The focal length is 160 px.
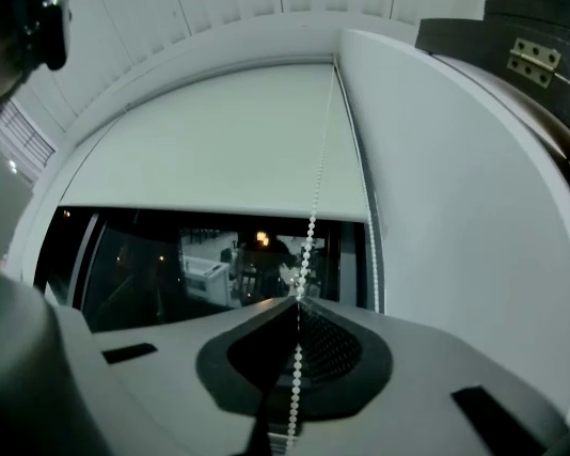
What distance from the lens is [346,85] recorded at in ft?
1.60

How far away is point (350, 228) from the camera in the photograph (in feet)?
1.02

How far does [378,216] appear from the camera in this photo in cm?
28.4

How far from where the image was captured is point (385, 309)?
0.721 ft

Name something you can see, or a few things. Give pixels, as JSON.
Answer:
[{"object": "blind", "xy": [222, 142]}, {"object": "bead chain", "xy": [315, 206]}]

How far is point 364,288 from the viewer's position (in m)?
0.25

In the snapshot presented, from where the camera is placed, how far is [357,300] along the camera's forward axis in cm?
25.5
